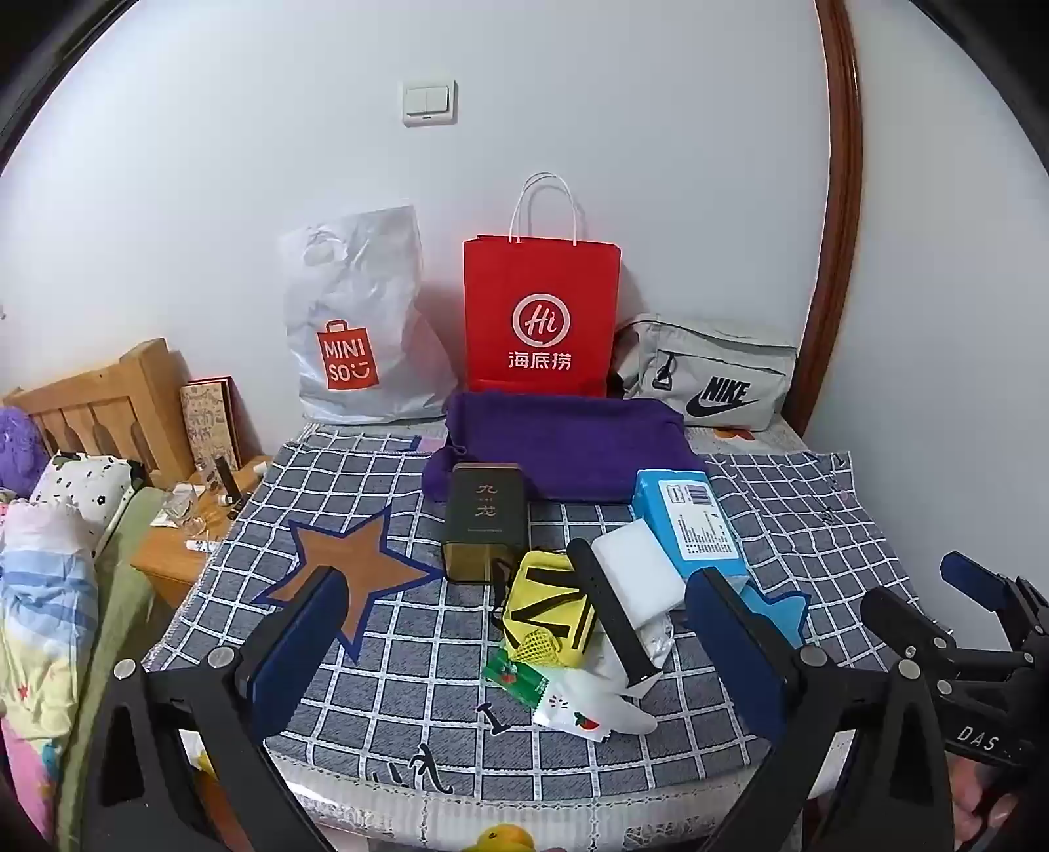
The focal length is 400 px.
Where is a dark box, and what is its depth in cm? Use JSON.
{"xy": [486, 519], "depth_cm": 37.1}
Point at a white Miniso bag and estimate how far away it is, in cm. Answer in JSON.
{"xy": [373, 362], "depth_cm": 51.6}
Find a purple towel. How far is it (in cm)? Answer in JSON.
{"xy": [577, 447], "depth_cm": 57.5}
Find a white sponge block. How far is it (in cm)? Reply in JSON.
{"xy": [642, 575], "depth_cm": 29.9}
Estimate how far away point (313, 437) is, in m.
0.559
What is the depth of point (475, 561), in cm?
36.5
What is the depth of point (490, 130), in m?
0.494
